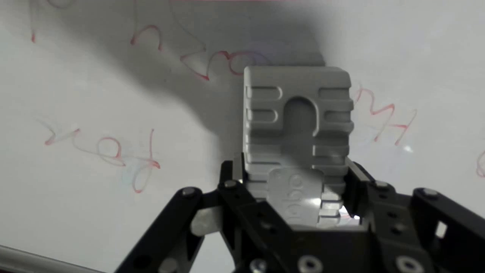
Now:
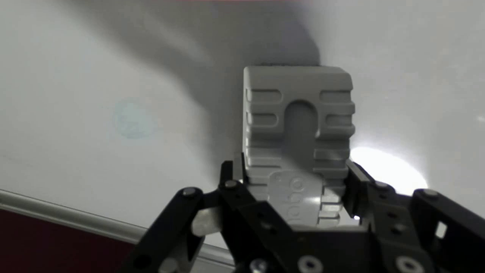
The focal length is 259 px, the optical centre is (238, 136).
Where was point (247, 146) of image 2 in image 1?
moved
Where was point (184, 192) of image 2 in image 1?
on the gripper
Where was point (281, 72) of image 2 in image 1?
moved
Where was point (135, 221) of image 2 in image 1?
out of view
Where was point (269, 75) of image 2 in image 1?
moved
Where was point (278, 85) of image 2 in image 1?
moved
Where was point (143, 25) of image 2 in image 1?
out of view
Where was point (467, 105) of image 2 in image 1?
hidden
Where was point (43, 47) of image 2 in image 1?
out of view
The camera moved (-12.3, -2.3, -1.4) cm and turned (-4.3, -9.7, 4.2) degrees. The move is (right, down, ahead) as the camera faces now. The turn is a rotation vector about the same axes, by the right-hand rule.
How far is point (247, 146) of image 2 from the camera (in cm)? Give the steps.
In image 1: it moved, so can't triangulate
Depth by eye ~ 14.0 cm
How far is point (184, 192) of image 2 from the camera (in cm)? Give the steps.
In image 1: it moves with the camera, so can't triangulate
Depth by eye ~ 11.8 cm
